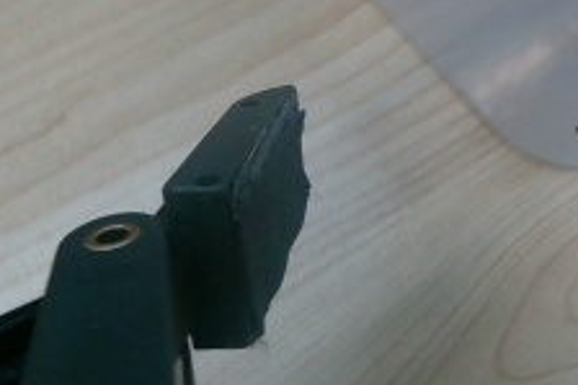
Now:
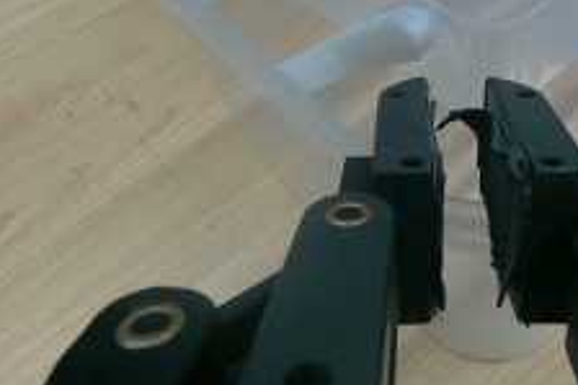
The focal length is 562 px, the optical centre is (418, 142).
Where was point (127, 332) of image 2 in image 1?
on the gripper
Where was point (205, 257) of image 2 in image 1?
[218, 14]
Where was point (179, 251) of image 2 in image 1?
[186, 4]
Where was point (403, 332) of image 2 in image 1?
[460, 124]
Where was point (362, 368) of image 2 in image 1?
on the gripper
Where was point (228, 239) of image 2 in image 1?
out of view
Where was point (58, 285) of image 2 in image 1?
[32, 23]
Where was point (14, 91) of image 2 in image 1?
out of view
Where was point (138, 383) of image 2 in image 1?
on the gripper
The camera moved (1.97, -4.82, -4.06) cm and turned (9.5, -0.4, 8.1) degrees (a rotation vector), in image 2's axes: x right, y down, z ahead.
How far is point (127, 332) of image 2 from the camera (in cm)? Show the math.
Same point in image 1: it moves with the camera, so can't triangulate
Estimated depth ≈ 6.0 cm
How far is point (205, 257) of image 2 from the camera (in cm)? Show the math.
Same point in image 1: (218, 14)
Lens distortion: small
Without the rotation = (218, 14) rotated by (-9.5, 0.4, -8.1) degrees = (217, 137)
Parallax in y = 137 - 257 = -120 px
Pixels from centre = 137 - 142 = -5 px
Depth = (focal length × move down - pixels from centre × move ahead) / parallax = (562 × (-4.82) - (-5) × (-4.06)) / (-120) = (-2708.84 - 20.3) / (-120) = -2729.14 / (-120) = 22.7 cm
